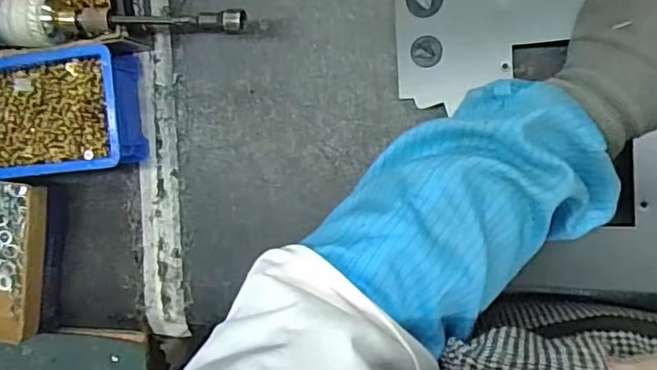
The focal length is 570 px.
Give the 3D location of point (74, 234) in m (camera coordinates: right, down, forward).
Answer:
(-0.225, 0.043, 0.510)

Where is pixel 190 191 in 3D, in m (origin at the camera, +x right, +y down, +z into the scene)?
(-0.119, 0.005, 0.493)

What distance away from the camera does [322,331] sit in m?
0.245

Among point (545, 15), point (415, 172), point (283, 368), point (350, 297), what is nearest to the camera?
point (283, 368)

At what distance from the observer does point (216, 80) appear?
48.2 cm

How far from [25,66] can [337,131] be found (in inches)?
10.49

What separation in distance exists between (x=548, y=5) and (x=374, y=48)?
135mm

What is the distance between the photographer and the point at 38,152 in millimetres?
478

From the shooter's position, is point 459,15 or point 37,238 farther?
point 37,238

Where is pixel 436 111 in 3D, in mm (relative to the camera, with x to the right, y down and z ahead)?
(85, -58, 437)

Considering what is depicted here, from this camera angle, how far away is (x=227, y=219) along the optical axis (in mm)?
484

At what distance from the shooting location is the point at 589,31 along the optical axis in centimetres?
34.5

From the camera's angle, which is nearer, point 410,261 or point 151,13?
point 410,261

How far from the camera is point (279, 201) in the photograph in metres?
0.475

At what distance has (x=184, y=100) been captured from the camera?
489 millimetres

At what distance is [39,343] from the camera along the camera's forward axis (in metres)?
0.550

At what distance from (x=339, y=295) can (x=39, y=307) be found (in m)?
0.339

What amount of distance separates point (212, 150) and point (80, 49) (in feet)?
0.430

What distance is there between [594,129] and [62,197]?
425mm

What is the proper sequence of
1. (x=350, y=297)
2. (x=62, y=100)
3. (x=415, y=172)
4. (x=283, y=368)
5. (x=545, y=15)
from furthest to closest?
(x=62, y=100) > (x=545, y=15) > (x=415, y=172) > (x=350, y=297) > (x=283, y=368)

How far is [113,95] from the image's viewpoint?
45.2 cm

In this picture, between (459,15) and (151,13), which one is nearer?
(459,15)

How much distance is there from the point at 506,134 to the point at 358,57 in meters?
0.186
